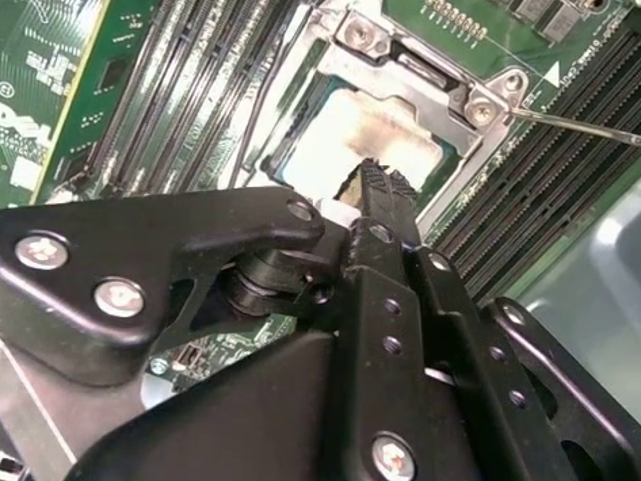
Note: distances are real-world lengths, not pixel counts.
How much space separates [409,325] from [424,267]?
33 millimetres

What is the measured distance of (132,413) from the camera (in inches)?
2.68

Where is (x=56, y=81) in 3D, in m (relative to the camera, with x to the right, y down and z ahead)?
(-0.084, -0.051, 0.172)

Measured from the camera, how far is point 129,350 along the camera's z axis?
67 millimetres

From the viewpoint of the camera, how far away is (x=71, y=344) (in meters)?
0.065

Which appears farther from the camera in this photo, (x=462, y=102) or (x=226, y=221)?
(x=462, y=102)

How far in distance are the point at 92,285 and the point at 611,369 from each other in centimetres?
16.0

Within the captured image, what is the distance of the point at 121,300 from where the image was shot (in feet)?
0.229

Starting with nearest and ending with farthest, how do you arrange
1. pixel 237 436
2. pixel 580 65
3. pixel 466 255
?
1. pixel 237 436
2. pixel 580 65
3. pixel 466 255

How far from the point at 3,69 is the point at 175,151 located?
58mm

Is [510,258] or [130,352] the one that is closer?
[130,352]

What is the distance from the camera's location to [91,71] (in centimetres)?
14.1

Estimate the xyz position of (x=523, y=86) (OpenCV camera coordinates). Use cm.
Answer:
(6.5, -4.9, 16.8)

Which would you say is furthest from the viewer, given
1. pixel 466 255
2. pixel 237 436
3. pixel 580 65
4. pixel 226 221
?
pixel 466 255

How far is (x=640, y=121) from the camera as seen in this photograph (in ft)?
0.568

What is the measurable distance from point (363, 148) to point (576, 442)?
107 millimetres

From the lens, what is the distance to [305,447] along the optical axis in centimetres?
6.6

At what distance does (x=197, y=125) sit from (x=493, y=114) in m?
0.096

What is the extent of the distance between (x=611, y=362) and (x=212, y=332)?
13.3 centimetres

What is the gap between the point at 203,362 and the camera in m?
0.244

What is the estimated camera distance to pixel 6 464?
0.250 meters

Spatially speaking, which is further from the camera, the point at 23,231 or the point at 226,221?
the point at 226,221

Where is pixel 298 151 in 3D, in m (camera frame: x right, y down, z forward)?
(-0.007, -0.029, 0.177)
